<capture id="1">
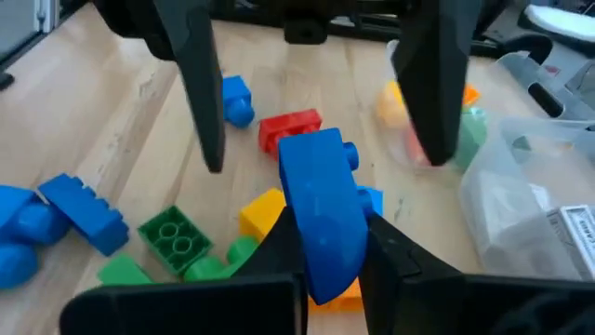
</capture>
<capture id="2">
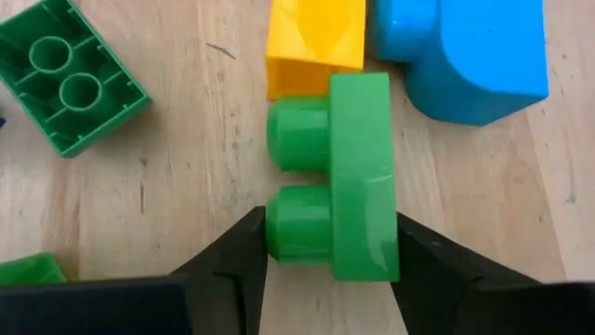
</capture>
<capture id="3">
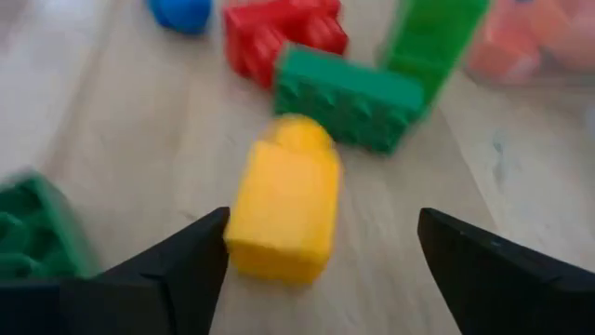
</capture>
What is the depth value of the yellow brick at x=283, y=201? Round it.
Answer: About 4 inches
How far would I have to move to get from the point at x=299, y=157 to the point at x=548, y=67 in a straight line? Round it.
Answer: About 7 inches
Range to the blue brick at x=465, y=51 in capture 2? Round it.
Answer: About 4 inches
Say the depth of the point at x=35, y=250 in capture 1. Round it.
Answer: About 8 inches
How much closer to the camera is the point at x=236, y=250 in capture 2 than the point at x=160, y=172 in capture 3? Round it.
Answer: 2 inches
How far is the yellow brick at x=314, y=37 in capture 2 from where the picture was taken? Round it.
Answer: About 4 inches
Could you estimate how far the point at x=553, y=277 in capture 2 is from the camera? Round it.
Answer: About 5 inches
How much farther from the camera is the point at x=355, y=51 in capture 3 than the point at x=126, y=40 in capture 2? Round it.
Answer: 3 inches
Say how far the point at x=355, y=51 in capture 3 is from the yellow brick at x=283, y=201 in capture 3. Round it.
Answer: About 5 inches
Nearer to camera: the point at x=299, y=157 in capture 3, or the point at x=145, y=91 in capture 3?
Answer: The point at x=299, y=157 in capture 3
